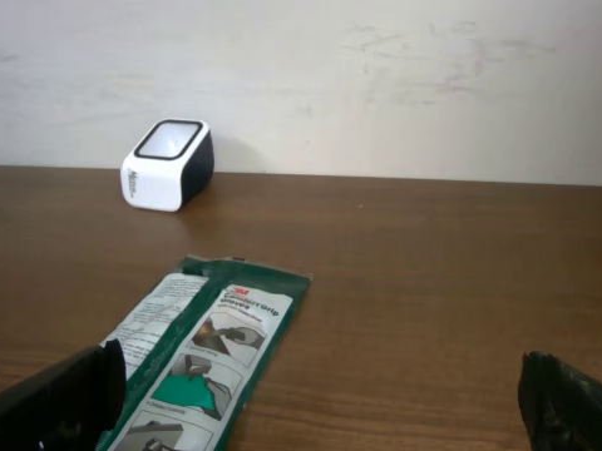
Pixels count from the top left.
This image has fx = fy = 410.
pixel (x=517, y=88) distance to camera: 53.4 centimeters.
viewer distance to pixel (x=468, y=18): 50.2 centimeters.
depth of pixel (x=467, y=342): 32.7 centimeters.
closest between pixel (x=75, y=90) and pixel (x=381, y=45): Pixel (x=381, y=45).
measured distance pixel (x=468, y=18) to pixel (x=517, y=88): 11.5 centimeters.
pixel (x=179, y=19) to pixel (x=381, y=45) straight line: 27.6 centimeters.
